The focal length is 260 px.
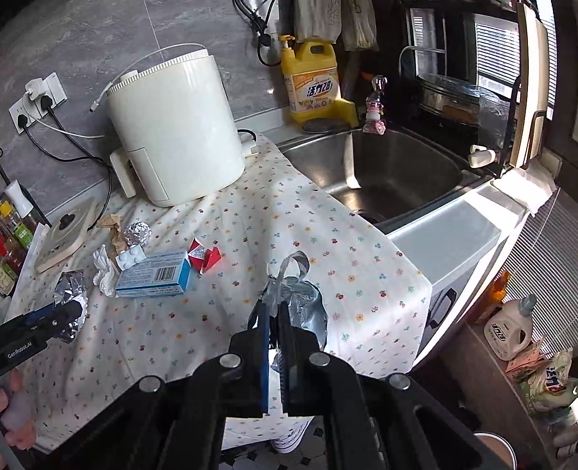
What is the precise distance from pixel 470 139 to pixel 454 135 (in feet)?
0.127

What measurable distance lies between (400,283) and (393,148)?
412mm

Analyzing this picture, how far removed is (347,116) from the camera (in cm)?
58.7

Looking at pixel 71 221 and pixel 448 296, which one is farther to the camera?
pixel 71 221

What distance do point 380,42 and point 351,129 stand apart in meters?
0.277

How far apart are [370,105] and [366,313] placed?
408 mm

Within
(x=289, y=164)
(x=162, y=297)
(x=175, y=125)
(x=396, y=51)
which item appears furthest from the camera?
(x=396, y=51)

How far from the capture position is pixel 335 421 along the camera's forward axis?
0.049 meters

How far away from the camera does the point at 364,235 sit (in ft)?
1.020

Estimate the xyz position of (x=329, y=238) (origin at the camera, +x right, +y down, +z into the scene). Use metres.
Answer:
(0.049, 0.004, 0.313)

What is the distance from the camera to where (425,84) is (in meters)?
0.451

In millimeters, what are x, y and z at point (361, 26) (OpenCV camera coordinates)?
(197, -528, 488)

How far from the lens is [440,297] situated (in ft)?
1.144

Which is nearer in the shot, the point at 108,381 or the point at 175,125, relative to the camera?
the point at 108,381

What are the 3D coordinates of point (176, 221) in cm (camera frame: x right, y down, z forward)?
(-19.1, -2.4, 41.6)

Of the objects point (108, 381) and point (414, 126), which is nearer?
point (108, 381)

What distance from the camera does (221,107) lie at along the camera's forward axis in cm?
38.7

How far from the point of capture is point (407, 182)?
0.563 m

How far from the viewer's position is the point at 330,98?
60.4 cm

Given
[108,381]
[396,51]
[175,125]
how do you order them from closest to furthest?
[108,381] → [175,125] → [396,51]

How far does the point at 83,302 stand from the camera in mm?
197

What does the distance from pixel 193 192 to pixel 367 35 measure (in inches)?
22.87

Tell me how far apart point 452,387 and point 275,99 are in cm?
125.3
